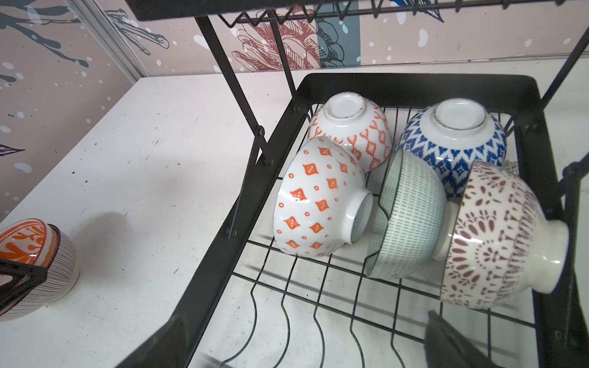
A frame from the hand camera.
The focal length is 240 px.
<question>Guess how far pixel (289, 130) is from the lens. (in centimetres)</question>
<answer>roughly 34.1 centimetres</answer>
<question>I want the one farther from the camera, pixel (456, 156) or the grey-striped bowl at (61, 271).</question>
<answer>the grey-striped bowl at (61, 271)</answer>
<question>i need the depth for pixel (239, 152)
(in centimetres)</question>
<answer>roughly 41.7 centimetres</answer>
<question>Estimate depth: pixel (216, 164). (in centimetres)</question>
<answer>roughly 41.5 centimetres</answer>
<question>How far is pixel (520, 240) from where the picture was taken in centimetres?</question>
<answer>roughly 13.9 centimetres</answer>
